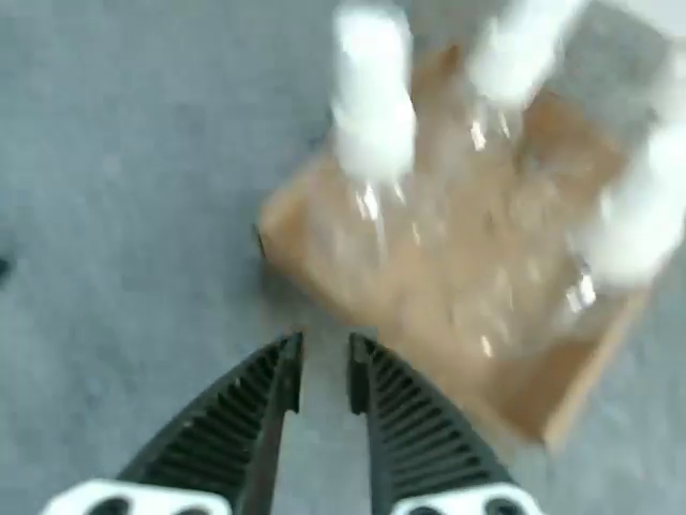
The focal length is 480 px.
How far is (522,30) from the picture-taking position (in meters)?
0.148

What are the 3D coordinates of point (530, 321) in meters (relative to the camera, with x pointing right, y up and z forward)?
(0.089, -0.032, 0.246)

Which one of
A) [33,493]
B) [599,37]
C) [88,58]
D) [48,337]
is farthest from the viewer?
[599,37]

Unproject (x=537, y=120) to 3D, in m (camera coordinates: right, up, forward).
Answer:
(0.098, 0.074, 0.261)

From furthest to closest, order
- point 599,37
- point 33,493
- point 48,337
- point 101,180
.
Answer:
point 599,37 > point 101,180 > point 48,337 > point 33,493

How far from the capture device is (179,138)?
263 millimetres

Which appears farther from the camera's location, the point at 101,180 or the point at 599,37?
the point at 599,37

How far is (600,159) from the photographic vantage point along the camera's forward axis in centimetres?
25.6

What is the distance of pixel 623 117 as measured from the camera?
303mm

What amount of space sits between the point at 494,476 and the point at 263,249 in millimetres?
170

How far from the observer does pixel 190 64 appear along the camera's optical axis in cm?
28.3

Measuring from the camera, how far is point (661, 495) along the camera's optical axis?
0.224 meters

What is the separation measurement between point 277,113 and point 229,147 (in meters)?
0.035

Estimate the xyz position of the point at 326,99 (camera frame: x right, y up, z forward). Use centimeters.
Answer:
(-1.7, 9.3, 28.4)

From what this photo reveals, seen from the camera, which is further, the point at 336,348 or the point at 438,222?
the point at 438,222

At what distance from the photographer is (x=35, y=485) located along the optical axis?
19.7 cm

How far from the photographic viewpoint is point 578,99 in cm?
30.5

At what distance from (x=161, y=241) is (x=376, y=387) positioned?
17.0 centimetres

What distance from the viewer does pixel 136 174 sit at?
0.827 feet

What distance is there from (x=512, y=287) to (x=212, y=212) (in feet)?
0.525

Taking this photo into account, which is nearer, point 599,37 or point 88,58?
point 88,58

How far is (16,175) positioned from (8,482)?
0.145 metres

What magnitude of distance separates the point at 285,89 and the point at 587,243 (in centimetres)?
19.8
